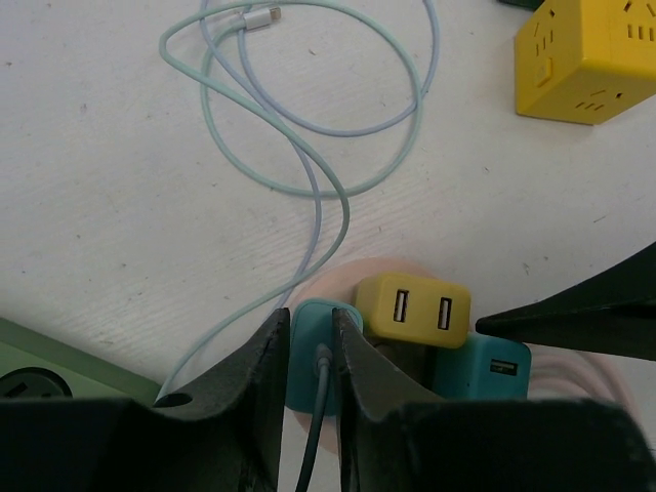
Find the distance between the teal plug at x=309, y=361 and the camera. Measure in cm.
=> 14.5cm
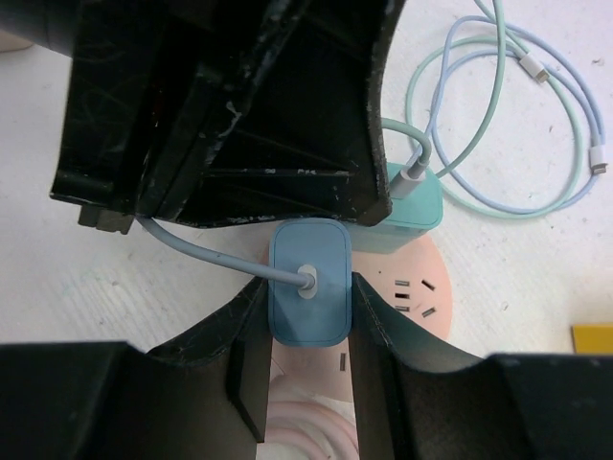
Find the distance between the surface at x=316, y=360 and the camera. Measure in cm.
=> 19.5cm
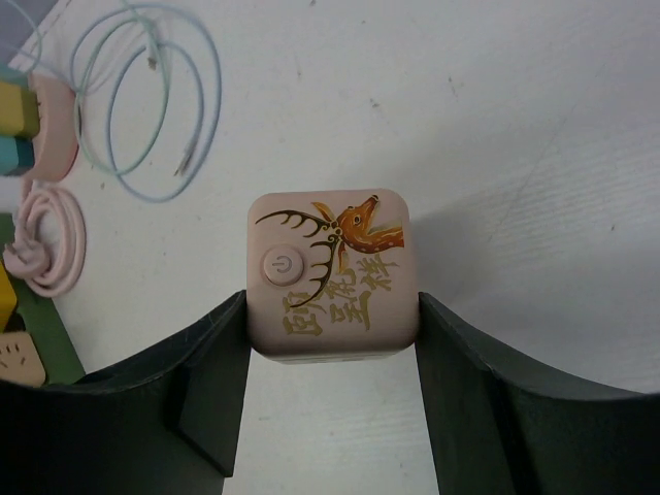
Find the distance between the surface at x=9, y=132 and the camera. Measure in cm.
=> 34.8cm
